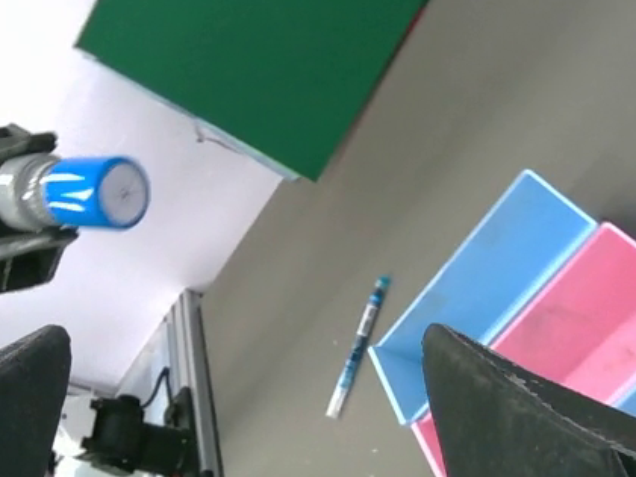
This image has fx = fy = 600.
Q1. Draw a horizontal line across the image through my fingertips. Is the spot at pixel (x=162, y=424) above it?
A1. no

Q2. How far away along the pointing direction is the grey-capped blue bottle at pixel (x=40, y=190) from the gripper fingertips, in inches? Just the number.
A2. 3.4

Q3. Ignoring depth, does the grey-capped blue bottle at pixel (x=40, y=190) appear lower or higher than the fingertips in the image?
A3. higher

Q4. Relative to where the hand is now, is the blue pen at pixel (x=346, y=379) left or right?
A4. right

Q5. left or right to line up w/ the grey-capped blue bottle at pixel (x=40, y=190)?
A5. left

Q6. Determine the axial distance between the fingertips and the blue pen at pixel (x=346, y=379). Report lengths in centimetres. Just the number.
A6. 18.9

